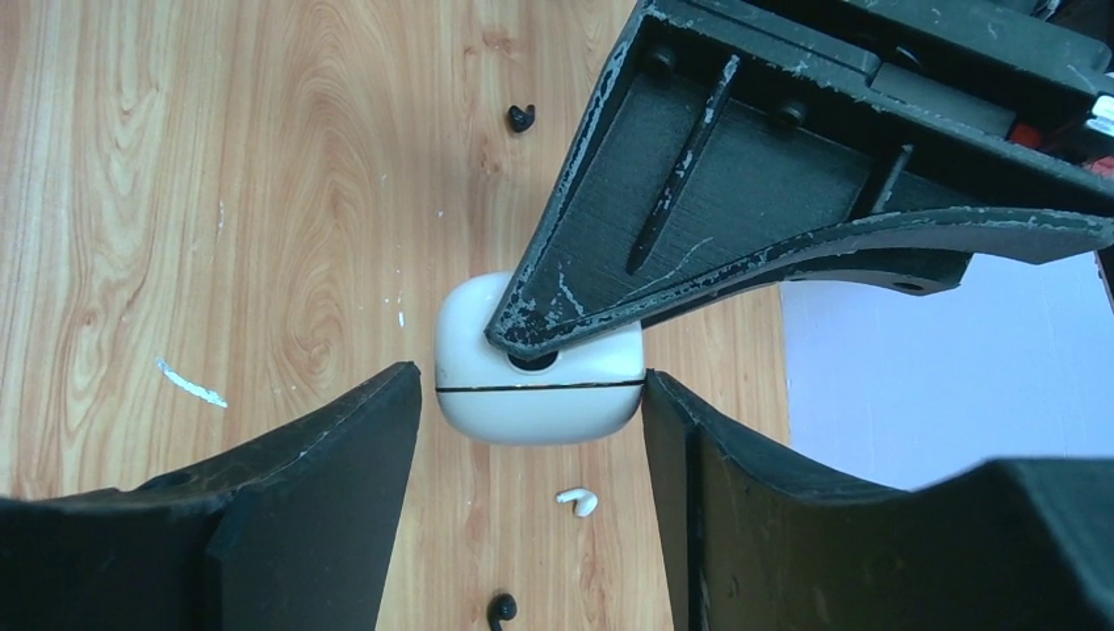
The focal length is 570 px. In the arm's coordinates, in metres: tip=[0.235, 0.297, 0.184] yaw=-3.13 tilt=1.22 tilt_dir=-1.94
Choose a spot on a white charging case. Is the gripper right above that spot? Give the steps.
White charging case: pixel (566, 404)
Where the gripper would land: (528, 380)
Gap right in the image ≈ -0.004 m
Gap up in the image ≈ -0.006 m
Image right, in the arm's axes = (cos(yaw), sin(yaw)) = (cos(-3.13), sin(-3.13)) = (-1.000, -0.012)
Image up, in the arm's axes = (-sin(yaw), cos(yaw)) = (0.012, -1.000)
Move = gap right × image right + gap up × image up = -0.004 × (-1.000, -0.012) + (-0.006) × (0.012, -1.000) = (0.004, 0.006) m
New position = tip + move = (0.235, 0.297) + (0.004, 0.006) = (0.239, 0.303) m
Length of the move = √(0.004² + 0.006²) = 0.007 m
Lined up (within 0.02 m)? 0.007 < 0.02, so yes
